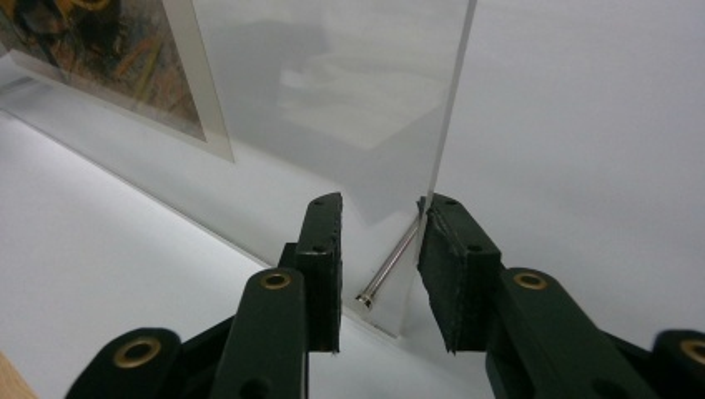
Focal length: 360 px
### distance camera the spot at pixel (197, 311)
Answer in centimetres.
15.4 centimetres

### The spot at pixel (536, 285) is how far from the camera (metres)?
0.069 metres

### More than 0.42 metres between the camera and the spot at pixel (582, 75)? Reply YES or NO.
NO

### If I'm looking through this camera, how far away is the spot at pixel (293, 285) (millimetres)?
70 millimetres

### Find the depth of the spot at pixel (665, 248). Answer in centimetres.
14.6 centimetres

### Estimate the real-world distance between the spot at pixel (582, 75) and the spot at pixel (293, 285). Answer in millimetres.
222 millimetres

